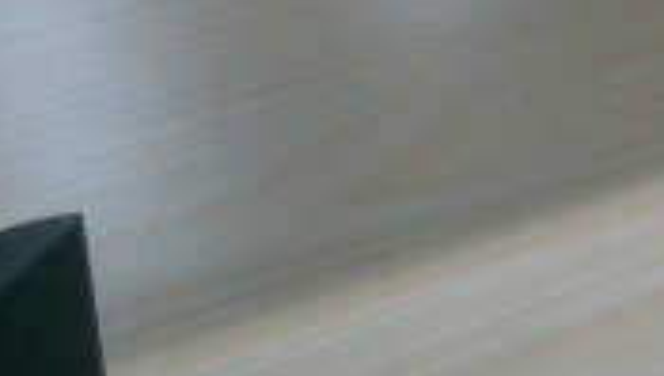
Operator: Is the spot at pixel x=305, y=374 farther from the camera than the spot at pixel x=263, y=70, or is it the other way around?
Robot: Farther: the spot at pixel x=263, y=70
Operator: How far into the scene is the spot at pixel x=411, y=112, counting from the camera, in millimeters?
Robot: Approximately 277 millimeters.
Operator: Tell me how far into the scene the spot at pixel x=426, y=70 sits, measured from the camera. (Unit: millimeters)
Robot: Depth: 298 millimeters.
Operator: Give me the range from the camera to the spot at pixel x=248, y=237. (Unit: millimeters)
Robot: I'd estimate 232 millimeters.
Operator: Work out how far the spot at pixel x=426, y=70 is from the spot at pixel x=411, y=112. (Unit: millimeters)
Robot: approx 28 millimeters
